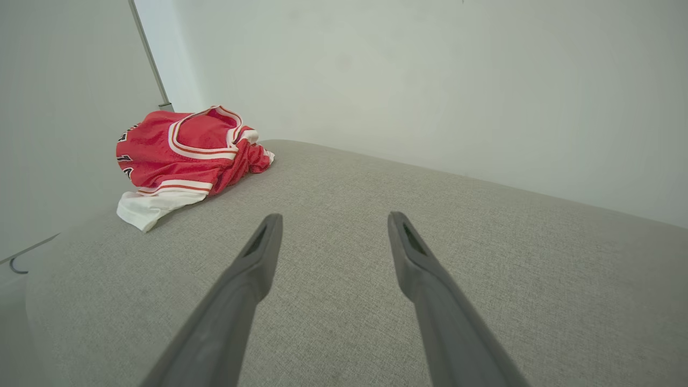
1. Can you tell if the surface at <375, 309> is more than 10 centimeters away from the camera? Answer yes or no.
yes
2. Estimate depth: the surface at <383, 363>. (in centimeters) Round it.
18
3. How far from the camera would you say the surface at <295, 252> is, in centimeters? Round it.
27
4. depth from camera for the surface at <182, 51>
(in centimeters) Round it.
96
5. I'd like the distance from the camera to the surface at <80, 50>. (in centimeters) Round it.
74
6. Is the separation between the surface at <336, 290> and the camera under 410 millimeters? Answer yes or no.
yes
